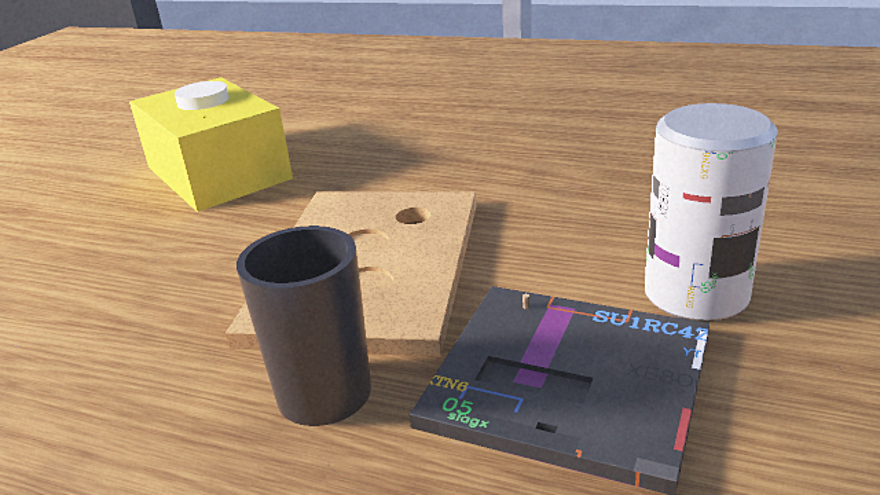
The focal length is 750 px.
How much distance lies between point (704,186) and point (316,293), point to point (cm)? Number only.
22.2
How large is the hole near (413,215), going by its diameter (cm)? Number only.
2.8
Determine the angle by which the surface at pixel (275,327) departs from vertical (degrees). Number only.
2
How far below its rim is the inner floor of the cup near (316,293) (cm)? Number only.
8.9
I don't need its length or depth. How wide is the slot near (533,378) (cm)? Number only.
2.3
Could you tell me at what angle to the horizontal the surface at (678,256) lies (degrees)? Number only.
90
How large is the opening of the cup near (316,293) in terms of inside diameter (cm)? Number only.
5.4
